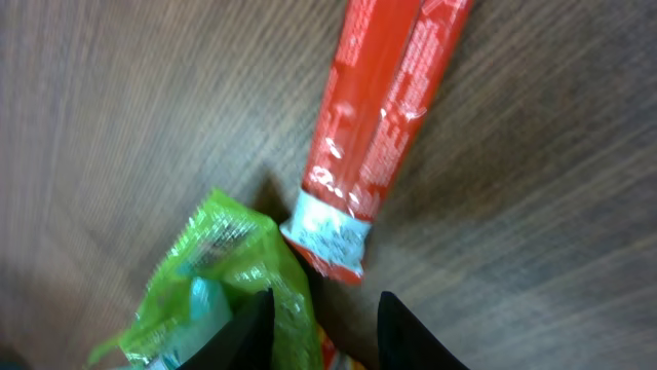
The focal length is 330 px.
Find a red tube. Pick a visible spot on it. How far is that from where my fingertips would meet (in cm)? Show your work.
Where the fingertips would meet: pixel (324, 306), depth ≈ 9.5 cm
Red tube: pixel (400, 34), depth ≈ 8.0 cm
Ahead = object depth - fingertip depth = 8.0 - 9.5 = -1.5 cm
Right of the fingertips ≈ 1.8 cm
Down from the fingertips ≈ -7.1 cm
Total distance = sqrt(ahead^2 + right^2 + down^2) = sqrt((-1.5)^2 + 1.8^2 + (-7.1)^2) = 7.5 cm
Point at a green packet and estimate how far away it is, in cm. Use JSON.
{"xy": [229, 251], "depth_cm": 13.0}
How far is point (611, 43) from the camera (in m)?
0.07
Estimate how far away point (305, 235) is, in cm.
11.3
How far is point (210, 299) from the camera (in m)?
0.13
